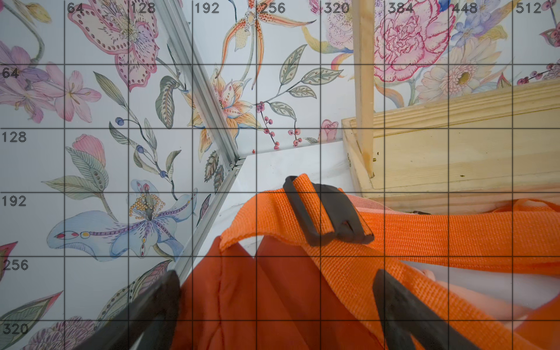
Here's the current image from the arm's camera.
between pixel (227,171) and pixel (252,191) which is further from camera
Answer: pixel (227,171)
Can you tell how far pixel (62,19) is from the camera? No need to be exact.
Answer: 24 cm
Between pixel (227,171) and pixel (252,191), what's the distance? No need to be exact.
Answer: 21 cm
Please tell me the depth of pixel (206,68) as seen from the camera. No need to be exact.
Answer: 46 cm
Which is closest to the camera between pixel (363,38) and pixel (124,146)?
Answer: pixel (363,38)
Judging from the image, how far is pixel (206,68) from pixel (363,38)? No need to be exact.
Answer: 37 cm
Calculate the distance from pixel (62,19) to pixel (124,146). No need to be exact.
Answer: 16 cm
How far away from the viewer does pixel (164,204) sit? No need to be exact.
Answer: 36 cm
